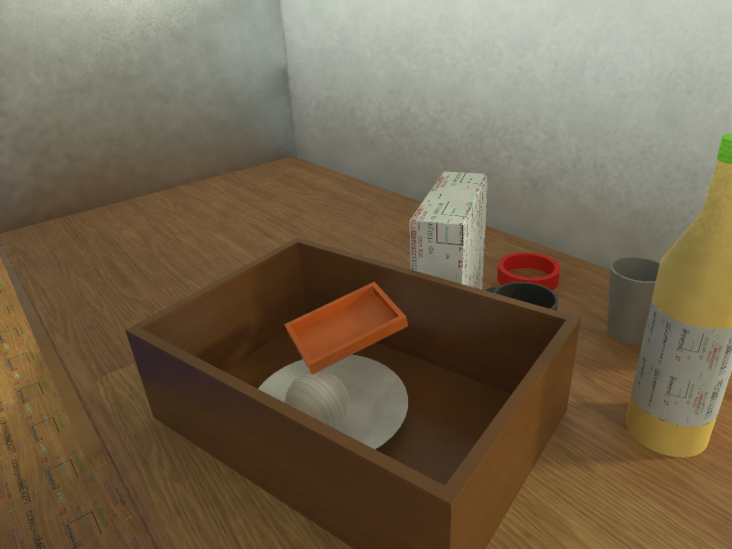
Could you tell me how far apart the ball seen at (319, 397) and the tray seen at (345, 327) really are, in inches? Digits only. 3.6
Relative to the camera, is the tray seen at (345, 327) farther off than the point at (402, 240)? No.
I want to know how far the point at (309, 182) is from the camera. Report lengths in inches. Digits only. 52.0
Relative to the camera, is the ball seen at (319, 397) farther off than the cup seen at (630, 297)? No.
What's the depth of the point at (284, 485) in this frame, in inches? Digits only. 19.5
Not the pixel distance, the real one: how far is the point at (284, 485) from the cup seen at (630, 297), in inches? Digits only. 17.9
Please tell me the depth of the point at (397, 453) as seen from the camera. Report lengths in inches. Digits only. 21.7
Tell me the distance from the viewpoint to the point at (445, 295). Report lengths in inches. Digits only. 24.2
